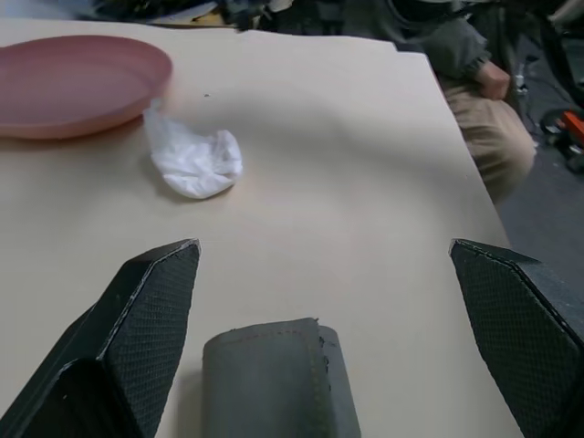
Q: Distance, the seated person seen at (461, 68) to the surface at (437, 98)?
A: 601mm.
Q: Determine whether the surface at (500, 66) is located at a distance greater than 1200mm from the camera. Answer yes or no.
A: No.
Q: Estimate the distance between the camera and the surface at (309, 264).
A: 227mm.
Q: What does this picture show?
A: It shows a pale tabletop with a pink plate, a crumpled white tissue and a grey object near the gripper's two dark fingers.
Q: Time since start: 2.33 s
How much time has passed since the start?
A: 2.33 s
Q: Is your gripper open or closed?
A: Your gripper is open.
Q: Is the surface at (456, 150) farther from the camera than the seated person seen at (461, 68), or is it the other way around?
A: The seated person seen at (461, 68).
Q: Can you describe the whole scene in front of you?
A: Your gripper's two black, textured fingers reach over a pale table, with a grey object with visible stitching at the bottom of the view between them. Farther back on the table are a crumpled white tissue and a pink plate. Beyond the table, part of a person in tan trousers can be seen, along with some dark, cluttered equipment.
